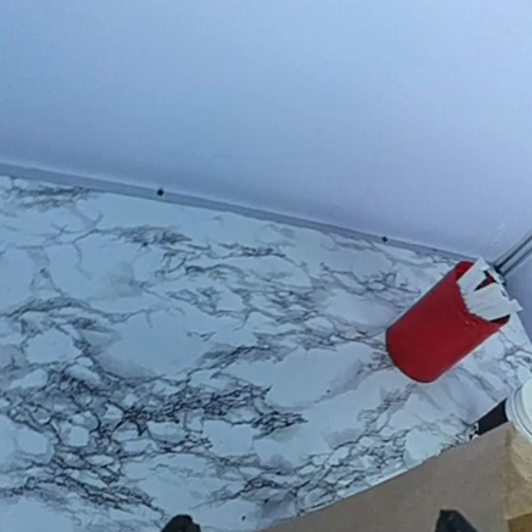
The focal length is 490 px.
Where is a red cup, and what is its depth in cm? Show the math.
Location: (436, 332)
Edges: (421, 299), (468, 354)
Apparent size = sqrt((468 - 421)^2 + (354 - 299)^2) = 72 px
Actual size: about 9.7 cm
Depth = focal length * actual size / apparent size = 490 * 9.7 / 72 = 66.0 cm
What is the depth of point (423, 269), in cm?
86.1
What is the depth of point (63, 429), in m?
0.403
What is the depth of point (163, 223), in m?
0.626
